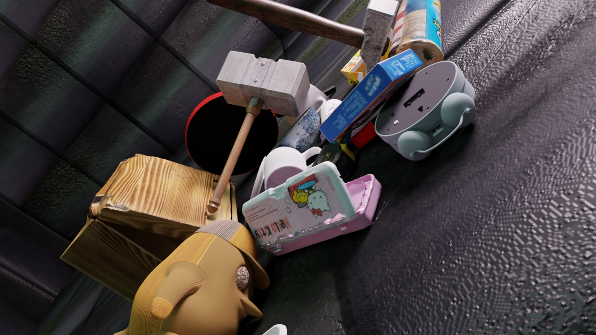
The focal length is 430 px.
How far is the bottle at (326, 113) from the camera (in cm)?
72.6
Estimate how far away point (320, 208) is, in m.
0.515
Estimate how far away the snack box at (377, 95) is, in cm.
61.3
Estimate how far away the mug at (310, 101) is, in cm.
88.5
